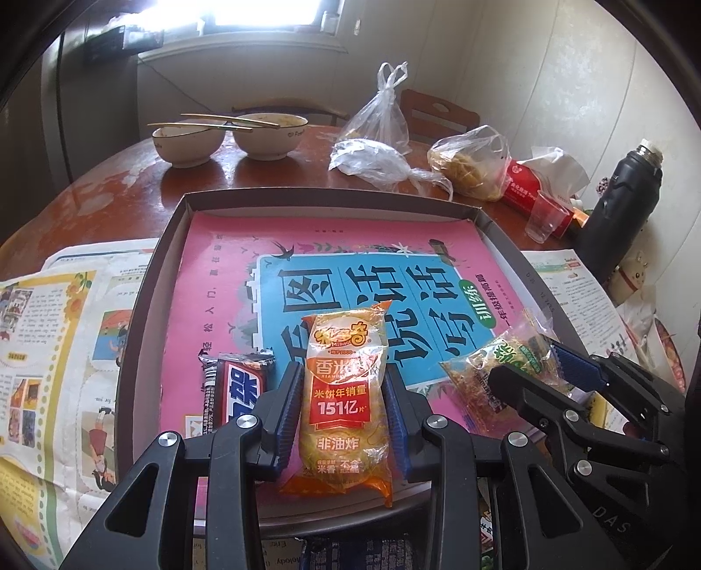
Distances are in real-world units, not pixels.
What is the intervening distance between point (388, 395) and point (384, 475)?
33mm

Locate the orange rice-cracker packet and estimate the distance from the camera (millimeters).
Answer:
[346, 394], 107 millimeters

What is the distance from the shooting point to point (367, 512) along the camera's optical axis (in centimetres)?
8.3

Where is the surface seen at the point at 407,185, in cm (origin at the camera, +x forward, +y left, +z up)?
(31.7, -7.9, 14.7)

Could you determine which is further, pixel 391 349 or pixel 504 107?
pixel 504 107

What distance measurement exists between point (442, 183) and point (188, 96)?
3.795 feet

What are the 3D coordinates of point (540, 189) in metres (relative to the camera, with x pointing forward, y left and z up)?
(0.383, -0.370, 0.211)

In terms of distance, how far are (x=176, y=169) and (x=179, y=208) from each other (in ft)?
0.668

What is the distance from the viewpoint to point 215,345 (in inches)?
5.53

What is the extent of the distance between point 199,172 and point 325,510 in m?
0.387

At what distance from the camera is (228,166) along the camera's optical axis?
1.043ft

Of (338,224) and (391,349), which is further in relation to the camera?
(338,224)

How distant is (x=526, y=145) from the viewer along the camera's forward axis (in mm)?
768

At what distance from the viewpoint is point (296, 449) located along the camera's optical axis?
0.357 feet

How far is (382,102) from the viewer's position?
355 mm

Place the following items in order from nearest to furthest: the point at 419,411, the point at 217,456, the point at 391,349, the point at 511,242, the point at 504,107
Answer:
1. the point at 217,456
2. the point at 419,411
3. the point at 391,349
4. the point at 511,242
5. the point at 504,107

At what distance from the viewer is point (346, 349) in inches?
4.81

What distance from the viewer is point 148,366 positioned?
0.363 feet
